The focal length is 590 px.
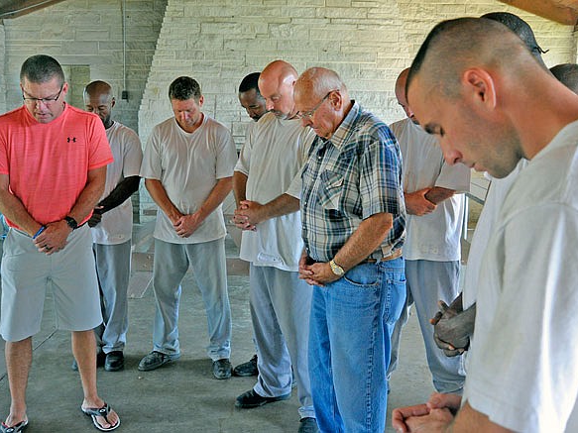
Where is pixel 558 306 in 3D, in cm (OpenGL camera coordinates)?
(32, -11, -69)

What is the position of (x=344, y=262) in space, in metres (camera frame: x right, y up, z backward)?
(0.19, -0.16, -2.04)

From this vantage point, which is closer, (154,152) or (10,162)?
(10,162)

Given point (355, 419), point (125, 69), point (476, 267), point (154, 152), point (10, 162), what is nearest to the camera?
point (476, 267)

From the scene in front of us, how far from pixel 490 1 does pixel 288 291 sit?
684 centimetres

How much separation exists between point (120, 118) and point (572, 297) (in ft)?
29.7

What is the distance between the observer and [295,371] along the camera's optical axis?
2869 millimetres

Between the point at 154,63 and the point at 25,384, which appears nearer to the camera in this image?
the point at 25,384

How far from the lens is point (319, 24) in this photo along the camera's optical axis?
7507mm

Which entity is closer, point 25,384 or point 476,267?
point 476,267

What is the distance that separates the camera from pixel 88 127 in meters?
2.74

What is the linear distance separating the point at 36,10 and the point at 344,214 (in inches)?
333

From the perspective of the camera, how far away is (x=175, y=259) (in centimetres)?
349

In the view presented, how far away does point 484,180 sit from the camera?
6.58 metres

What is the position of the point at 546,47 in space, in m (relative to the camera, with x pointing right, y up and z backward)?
(3.59, 2.36, -8.18)

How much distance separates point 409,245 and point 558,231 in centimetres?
230

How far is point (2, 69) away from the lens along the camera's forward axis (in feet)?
29.6

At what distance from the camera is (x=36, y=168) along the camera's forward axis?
2614 millimetres

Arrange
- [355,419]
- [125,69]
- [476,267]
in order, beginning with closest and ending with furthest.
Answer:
1. [476,267]
2. [355,419]
3. [125,69]

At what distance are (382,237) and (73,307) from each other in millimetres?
1536

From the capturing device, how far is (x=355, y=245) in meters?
2.01

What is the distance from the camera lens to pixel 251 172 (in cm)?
303

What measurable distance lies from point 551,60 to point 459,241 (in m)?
6.34
